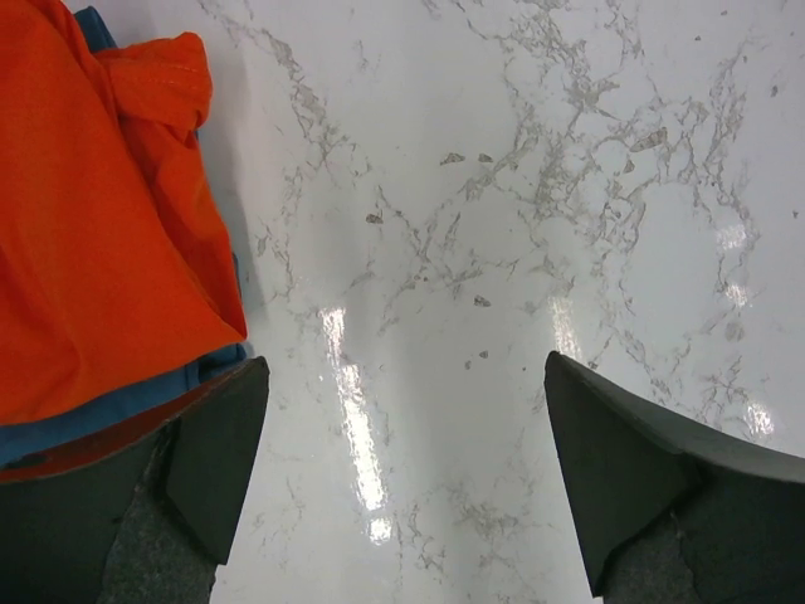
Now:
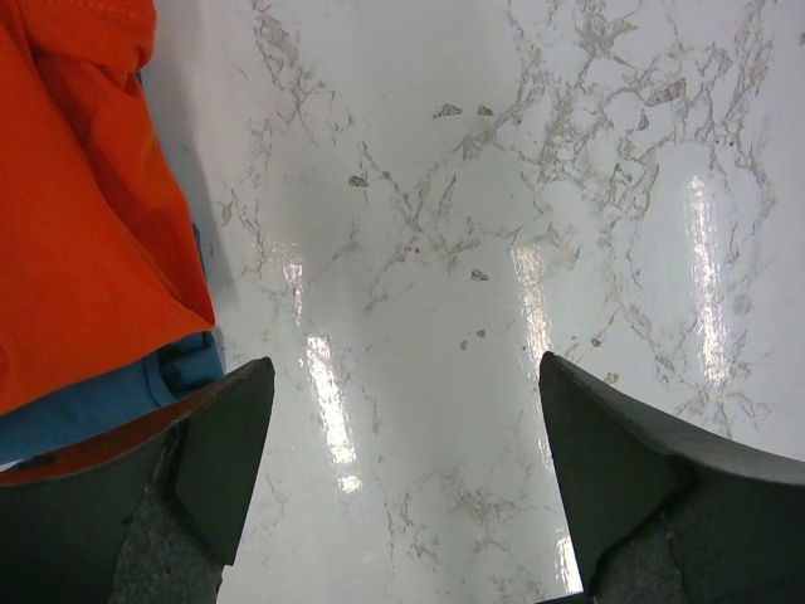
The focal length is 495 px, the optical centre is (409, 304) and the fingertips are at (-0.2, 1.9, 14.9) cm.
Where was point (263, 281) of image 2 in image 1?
[290, 304]
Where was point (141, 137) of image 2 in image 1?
[195, 181]
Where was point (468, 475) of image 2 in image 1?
[473, 489]
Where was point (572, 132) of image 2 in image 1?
[564, 175]
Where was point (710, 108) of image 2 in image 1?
[690, 153]
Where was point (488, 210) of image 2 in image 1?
[489, 244]
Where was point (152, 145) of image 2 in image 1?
[203, 187]
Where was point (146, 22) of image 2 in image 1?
[204, 92]
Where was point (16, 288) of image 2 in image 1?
[88, 299]
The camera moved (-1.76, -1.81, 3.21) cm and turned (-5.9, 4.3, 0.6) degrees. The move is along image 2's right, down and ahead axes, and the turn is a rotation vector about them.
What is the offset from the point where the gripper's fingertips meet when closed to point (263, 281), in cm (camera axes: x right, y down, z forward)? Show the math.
In image 1: (290, 304)
Lens distortion: small
With the camera's turn undone = (290, 304) rotated by (5.9, -4.3, -0.6) degrees = (249, 254)
Parallax in y = 254 - 281 = -27 px
Pixels from centre = 254 - 304 = -50 px
Depth = (focal length × move down - pixels from centre × move ahead) / parallax = (495 × (-1.81) - (-50) × 3.21) / (-27) = (-895.95 - (-160.5)) / (-27) = -735.45 / (-27) = 27.2 cm
Right of the camera = (x - centre x) × depth / focal length = (263 - 409) × 27.2 / 495 = -8.0 cm
Down from the camera = (y - centre y) × depth / focal length = (281 - 304) × 27.2 / 495 = -1.3 cm
Offset = (right, down, depth) - fingertips = (-8.0, -1.3, 27.2) - (-0.2, 1.9, 14.9) = (-7.8, -3.2, 12.3) cm
Would closing now pinch that exact spot? no
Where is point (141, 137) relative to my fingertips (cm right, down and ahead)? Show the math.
In image 1: (195, 181)
Lens distortion: small
With the camera's turn undone = (195, 181) rotated by (5.9, -4.3, -0.6) degrees = (140, 122)
Parallax in y = 122 - 137 = -15 px
Pixels from centre = 122 - 304 = -182 px
Depth = (focal length × move down - pixels from centre × move ahead) / parallax = (495 × (-1.81) - (-182) × 3.21) / (-15) = (-895.95 - (-584.22)) / (-15) = -311.73 / (-15) = 20.8 cm
Right of the camera ≈ -11.4 cm
Down from the camera ≈ -7.1 cm
Offset = (right, down, depth) - fingertips = (-11.4, -7.1, 20.8) - (-0.2, 1.9, 14.9) = (-11.2, -9.0, 5.9) cm
Would closing now pinch that exact spot? no
